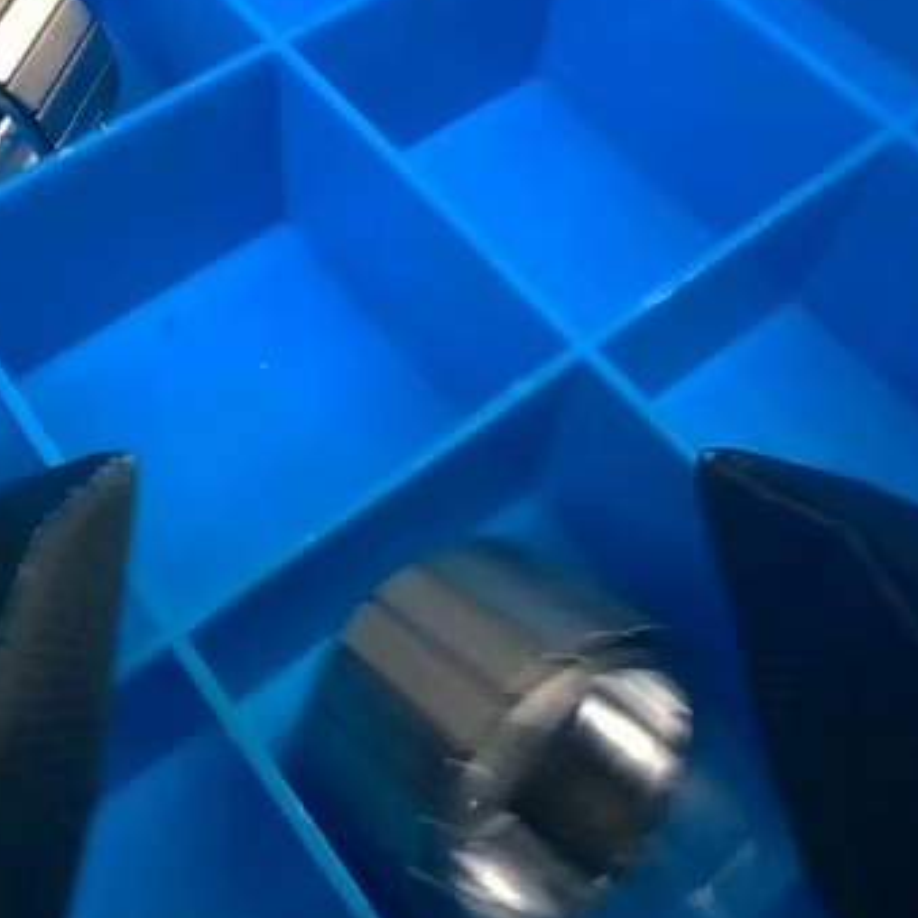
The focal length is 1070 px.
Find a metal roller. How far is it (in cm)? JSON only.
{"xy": [494, 748], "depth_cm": 9.9}
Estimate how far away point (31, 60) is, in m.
0.147
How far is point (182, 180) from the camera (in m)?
0.140
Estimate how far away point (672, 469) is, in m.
0.110
